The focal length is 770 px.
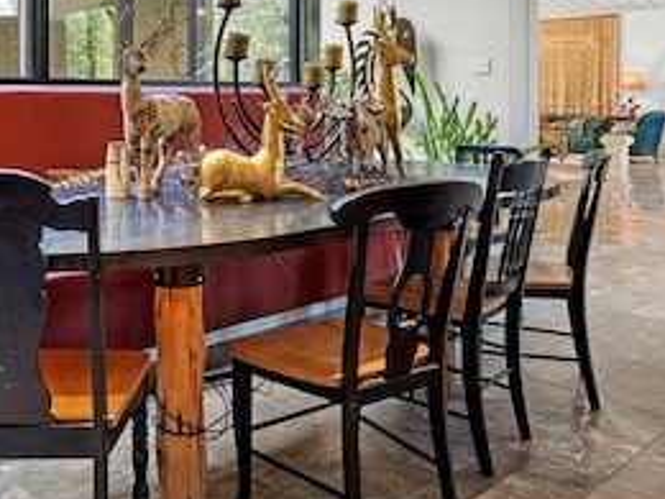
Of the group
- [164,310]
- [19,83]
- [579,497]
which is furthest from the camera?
[19,83]

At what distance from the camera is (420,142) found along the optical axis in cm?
592

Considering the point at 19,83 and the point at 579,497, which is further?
the point at 19,83

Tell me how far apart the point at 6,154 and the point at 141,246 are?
5.17 feet

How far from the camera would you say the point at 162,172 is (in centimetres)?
222

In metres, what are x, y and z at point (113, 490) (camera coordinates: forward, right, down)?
(2.06, -0.58, 0.62)

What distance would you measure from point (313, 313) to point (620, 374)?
1276 millimetres

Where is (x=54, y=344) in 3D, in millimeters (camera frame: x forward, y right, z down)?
(2481, -914, 307)

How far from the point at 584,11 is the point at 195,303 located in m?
14.2

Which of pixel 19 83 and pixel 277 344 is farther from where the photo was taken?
pixel 19 83

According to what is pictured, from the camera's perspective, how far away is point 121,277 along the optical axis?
271 cm

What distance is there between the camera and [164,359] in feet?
6.07

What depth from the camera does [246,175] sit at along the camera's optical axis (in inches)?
79.9

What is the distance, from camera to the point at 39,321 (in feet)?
4.18

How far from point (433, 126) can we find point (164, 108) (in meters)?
3.62

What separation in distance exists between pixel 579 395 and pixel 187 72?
8.47 feet

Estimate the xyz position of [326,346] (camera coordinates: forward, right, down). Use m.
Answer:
(1.91, -0.03, 0.22)

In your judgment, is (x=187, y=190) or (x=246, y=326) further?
(x=246, y=326)

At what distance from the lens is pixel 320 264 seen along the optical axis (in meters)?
3.67

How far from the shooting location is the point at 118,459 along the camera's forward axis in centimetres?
223

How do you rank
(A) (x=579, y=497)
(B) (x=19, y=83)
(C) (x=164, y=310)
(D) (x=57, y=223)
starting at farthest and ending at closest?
(B) (x=19, y=83), (A) (x=579, y=497), (C) (x=164, y=310), (D) (x=57, y=223)

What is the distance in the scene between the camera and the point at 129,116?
6.86 ft

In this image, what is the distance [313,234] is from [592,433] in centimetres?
134
